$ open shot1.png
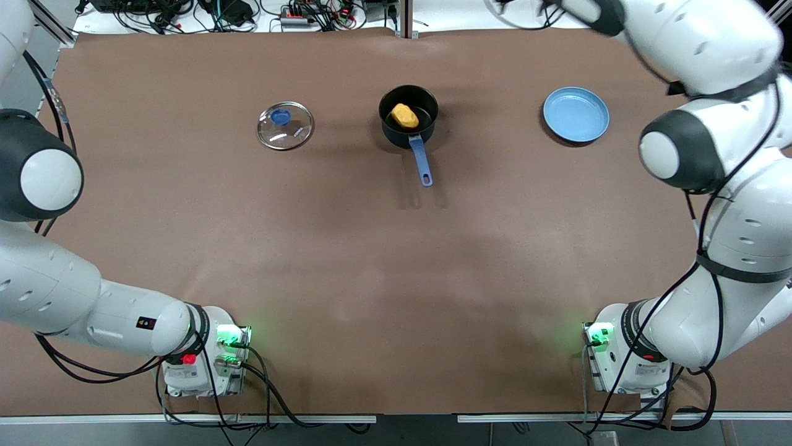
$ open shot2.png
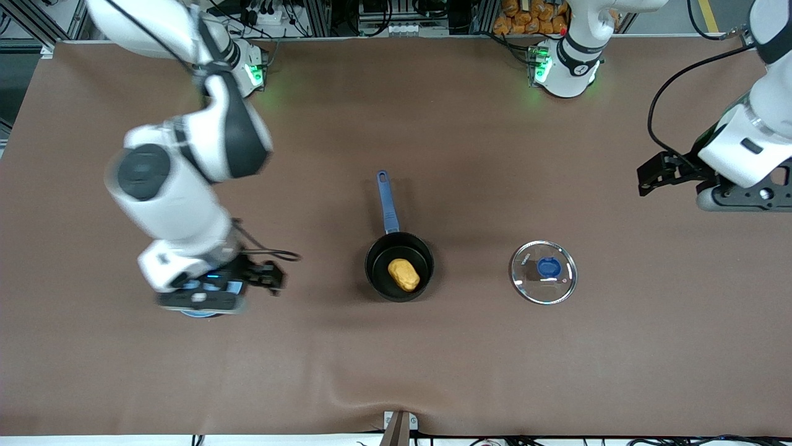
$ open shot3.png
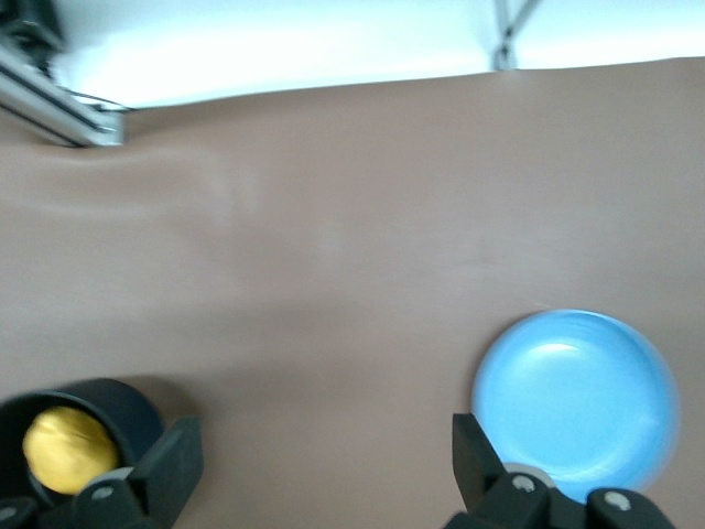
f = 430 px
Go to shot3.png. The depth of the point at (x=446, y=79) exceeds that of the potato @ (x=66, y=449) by 7.1 cm.
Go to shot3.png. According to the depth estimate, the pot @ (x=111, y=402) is 40.8 cm from the camera.
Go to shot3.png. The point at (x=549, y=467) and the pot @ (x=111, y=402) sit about 44.7 cm from each other.
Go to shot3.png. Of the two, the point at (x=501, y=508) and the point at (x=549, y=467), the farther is the point at (x=549, y=467).
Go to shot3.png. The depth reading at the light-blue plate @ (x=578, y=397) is 44.9 cm.
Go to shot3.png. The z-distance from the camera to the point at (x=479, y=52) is 47.9 cm.
